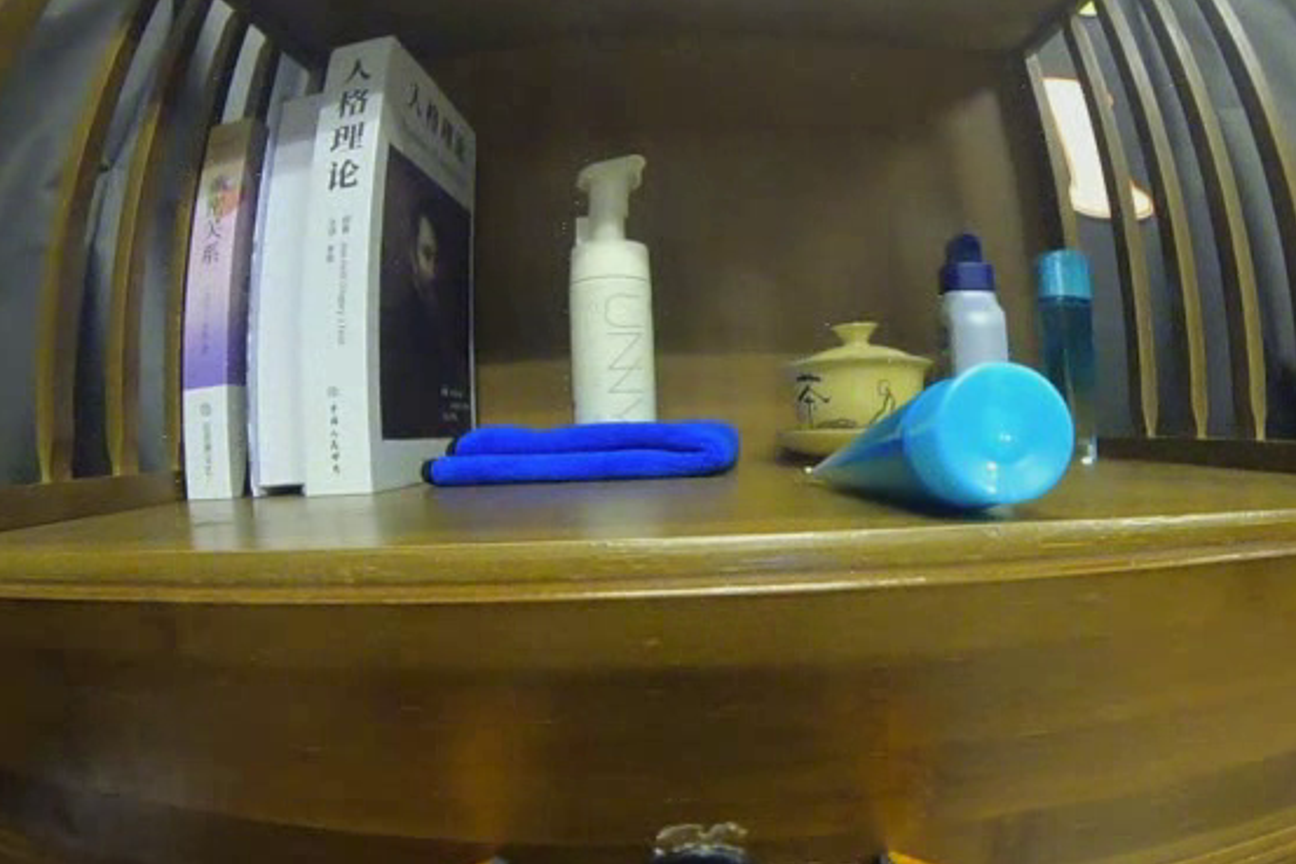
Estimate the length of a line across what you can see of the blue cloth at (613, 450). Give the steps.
Real size ≈ 13.4 cm
Opposite edges: (438, 457), (738, 446)
Size in pixels = √((738 - 438)² + (457 - 446)²) = 300 px
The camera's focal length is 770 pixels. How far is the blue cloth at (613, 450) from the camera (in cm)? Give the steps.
Depth = focal length × real size / size in pixels = 770 × 13.4 / 300 = 34.4 cm
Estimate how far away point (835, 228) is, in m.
0.460
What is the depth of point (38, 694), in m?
0.137
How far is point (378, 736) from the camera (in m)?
0.136
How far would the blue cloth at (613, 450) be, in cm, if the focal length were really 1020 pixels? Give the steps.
Depth = focal length × real size / size in pixels = 1020 × 13.4 / 300 = 45.6 cm
